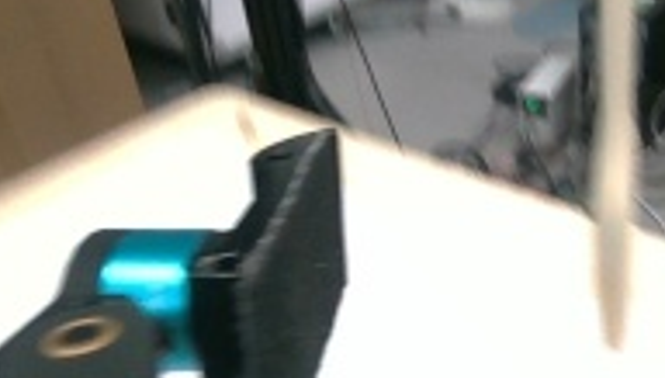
Query: Distance from camera to point <420, 296>: does it exceed 0.2 m? Yes or no?
Result: Yes.
Query: Quick check: how far is point <368, 19> from point <174, 15>? Reply in plain English.
Result: About 0.76 m, straight-line.
Query: Which of point <32, 67> or point <368, 19> is the shorter distance from the camera? Reply in plain English.
Result: Point <32, 67> sits closer.
Query: distance from camera to point <174, 15>? Reply in plain English.
Result: About 2.35 m from the camera.
Query: So is point <583, 67> further from the camera than 1 m, would you say? Yes or no?
Result: Yes.
Query: checking depth order, point <542, 84> or point <517, 22> nearer the camera? Reply in plain English.
Result: Point <542, 84>, I think.
Query: Could you tell me how far apart point <517, 22> and point <583, 67> really are? Reply in plain English.
Result: approx 0.89 m
